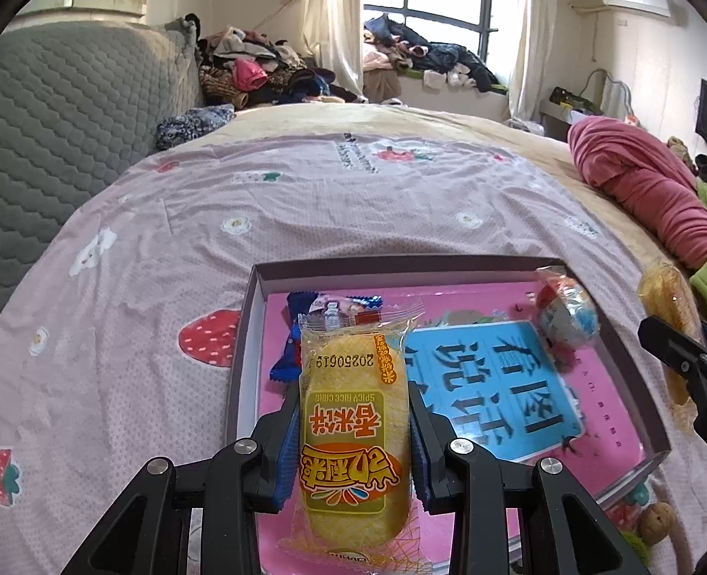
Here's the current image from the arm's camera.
- the spot at (429, 106)/the spot at (538, 445) closer to camera: the spot at (538, 445)
- the spot at (291, 94) z distance from camera: 1350mm
- the spot at (226, 261) observed depth: 275mm
- deeper object, the spot at (264, 386) vs the spot at (542, 182): the spot at (542, 182)
- d(the spot at (283, 531), the spot at (226, 261)): 236mm
- range to the spot at (283, 531): 117mm
